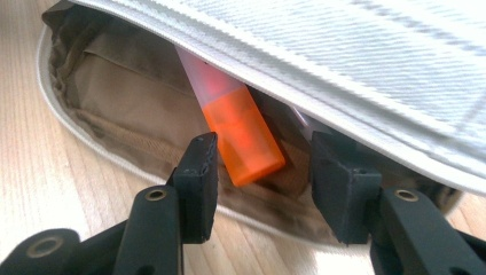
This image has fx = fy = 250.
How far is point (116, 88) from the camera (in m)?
0.146
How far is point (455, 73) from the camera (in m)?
0.057
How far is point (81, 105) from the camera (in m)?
0.143
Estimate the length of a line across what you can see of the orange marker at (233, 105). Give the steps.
Real span ~ 2.3 cm
Edges: (205, 118), (252, 98)
Apparent span = sqrt((252 - 205)**2 + (118 - 98)**2) = 51 px
